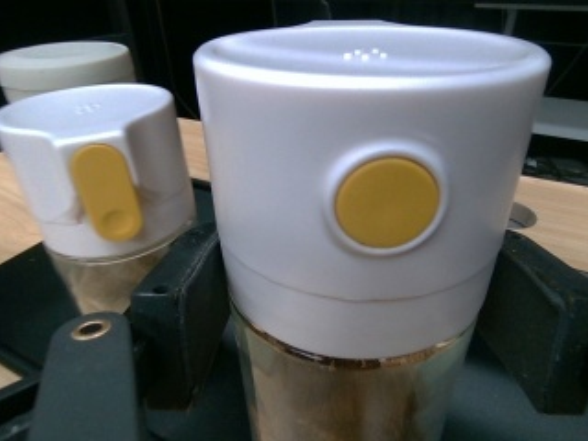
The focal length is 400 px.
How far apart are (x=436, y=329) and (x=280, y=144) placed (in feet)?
0.127

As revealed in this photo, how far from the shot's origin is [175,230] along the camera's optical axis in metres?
0.159

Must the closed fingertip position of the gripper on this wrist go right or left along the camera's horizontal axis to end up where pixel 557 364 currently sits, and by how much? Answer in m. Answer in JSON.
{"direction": "right", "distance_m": 0.029}

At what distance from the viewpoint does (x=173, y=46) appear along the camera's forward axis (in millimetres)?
1382

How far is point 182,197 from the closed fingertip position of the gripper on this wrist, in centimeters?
7.8

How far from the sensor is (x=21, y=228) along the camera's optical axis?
34.2 centimetres

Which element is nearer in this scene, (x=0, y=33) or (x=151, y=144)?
(x=151, y=144)

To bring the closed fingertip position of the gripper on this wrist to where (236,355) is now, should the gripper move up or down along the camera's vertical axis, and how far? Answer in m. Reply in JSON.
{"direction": "down", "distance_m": 0.063}

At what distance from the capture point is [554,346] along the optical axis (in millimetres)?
63

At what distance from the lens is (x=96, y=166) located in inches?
4.75

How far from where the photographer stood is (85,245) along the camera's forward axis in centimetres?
14.4

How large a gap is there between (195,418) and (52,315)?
0.118 meters

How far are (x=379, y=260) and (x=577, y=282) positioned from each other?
0.040m

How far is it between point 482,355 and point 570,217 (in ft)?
0.651

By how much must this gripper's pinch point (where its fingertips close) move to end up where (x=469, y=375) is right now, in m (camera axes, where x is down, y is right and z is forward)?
(0.069, 0.070, 0.077)

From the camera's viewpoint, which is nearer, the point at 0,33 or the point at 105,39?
the point at 105,39

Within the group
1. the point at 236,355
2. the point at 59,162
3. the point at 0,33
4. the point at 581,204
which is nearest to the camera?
the point at 59,162

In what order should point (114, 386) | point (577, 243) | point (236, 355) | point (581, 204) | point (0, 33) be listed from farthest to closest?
point (0, 33) → point (581, 204) → point (577, 243) → point (236, 355) → point (114, 386)

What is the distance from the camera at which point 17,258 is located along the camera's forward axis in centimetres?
28.7

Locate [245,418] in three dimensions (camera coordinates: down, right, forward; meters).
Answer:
(0.088, -0.022, 0.178)

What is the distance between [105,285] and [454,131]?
150mm

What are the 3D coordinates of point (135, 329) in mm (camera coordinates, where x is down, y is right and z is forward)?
(18, -26, 68)

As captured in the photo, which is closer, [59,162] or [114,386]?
[114,386]

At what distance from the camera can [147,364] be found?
0.068m

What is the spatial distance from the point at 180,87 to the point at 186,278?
1512mm

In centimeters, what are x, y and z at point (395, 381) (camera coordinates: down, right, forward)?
(2.7, 1.7, 6.6)

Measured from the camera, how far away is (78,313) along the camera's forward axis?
237 millimetres
